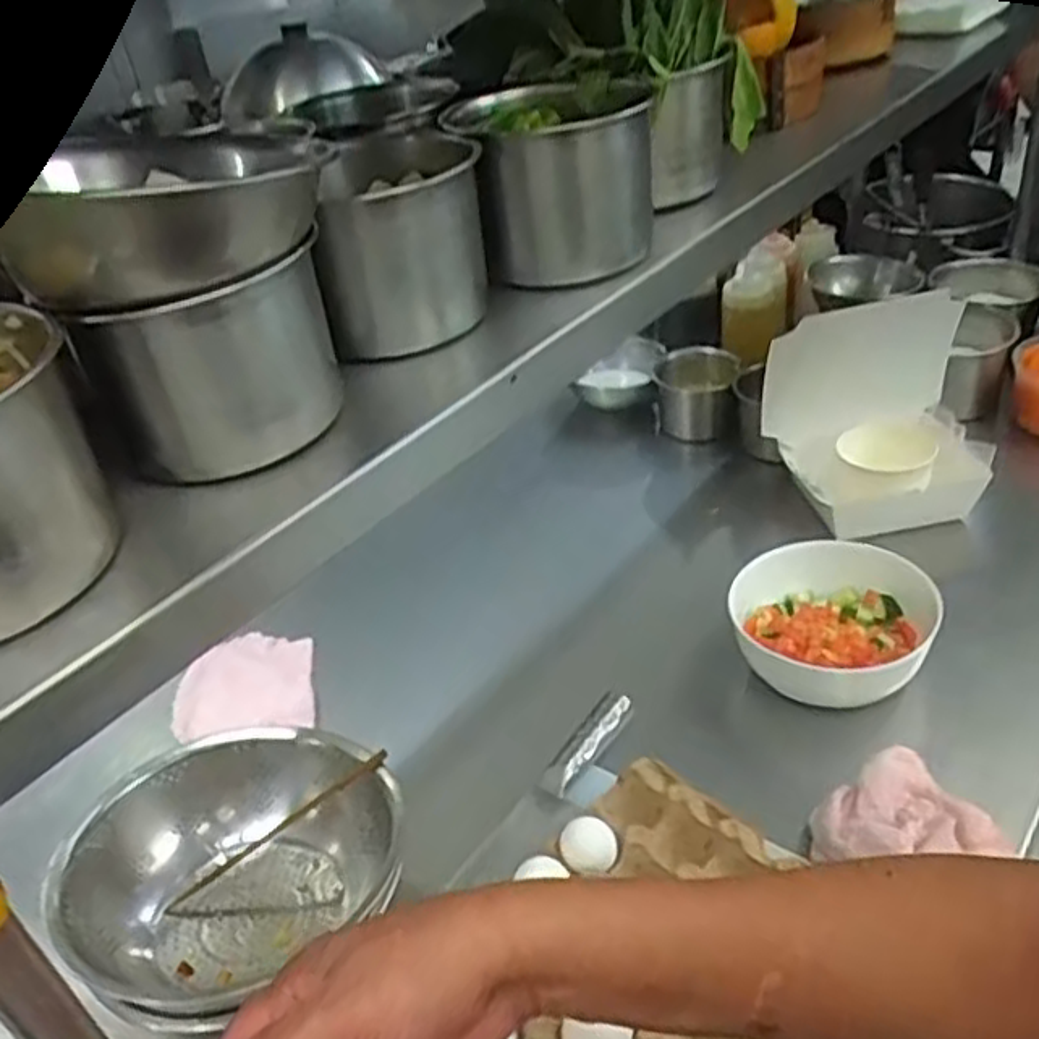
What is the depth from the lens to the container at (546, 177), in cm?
55.8
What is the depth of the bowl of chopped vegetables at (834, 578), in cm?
90.9
